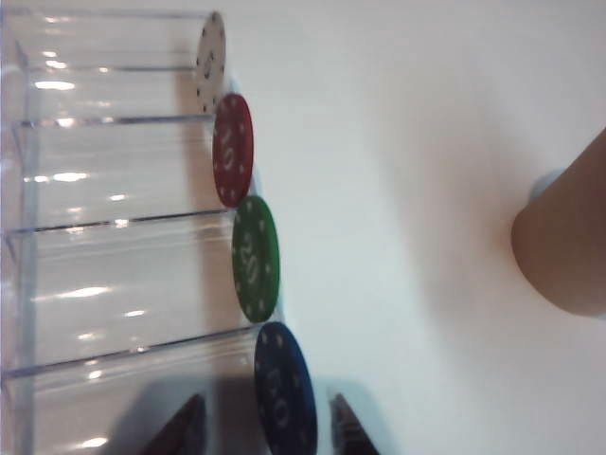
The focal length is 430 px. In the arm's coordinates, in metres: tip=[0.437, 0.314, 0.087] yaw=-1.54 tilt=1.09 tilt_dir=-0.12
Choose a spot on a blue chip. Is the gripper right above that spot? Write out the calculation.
Blue chip: at (283, 389)
Spot straight below the gripper: (246, 410)
Error right in the picture ≈ 0.006 m
Error up in the picture ≈ 0.003 m
Picture right, in the arm's axes = (cos(yaw), sin(yaw)) = (cos(-1.54), sin(-1.54)) = (0.031, -1.000)
Picture up, in the arm's axes = (-sin(yaw), cos(yaw)) = (1.000, 0.031)
Move = error right × picture right + error up × picture up = 0.006 × (0.031, -1.000) + 0.003 × (1.000, 0.031) = (0.003, -0.006) m
Goal = tip + move = (0.437, 0.314) + (0.003, -0.006) = (0.440, 0.308) m
Length of the move = √(0.003² + (-0.006)²) = 0.007 m
Lined up (within 0.02 m)? 0.007 < 0.02, so yes
